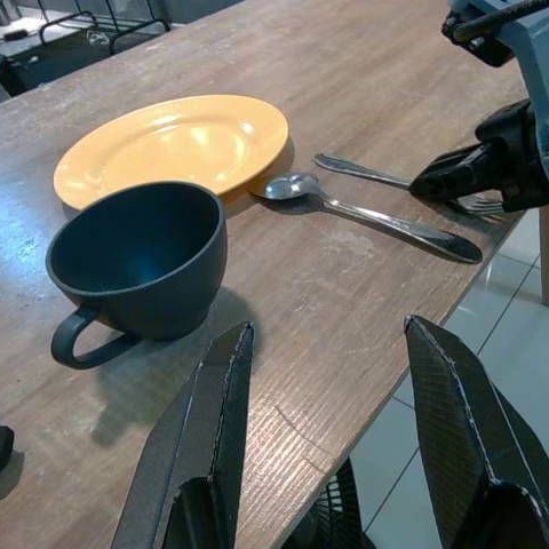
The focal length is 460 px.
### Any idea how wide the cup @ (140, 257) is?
Approx. 0.08 m.

